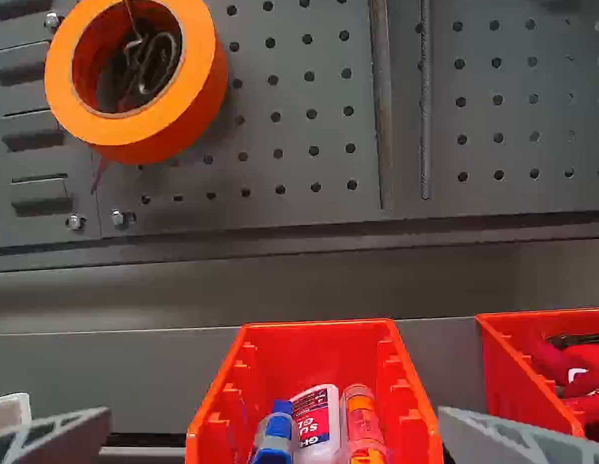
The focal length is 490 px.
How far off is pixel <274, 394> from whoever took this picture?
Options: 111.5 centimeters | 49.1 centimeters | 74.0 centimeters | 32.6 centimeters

32.6 centimeters

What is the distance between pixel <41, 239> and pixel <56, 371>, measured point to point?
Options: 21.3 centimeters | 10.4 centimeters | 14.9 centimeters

10.4 centimeters

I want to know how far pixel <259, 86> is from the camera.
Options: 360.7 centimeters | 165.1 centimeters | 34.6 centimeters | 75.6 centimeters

34.6 centimeters

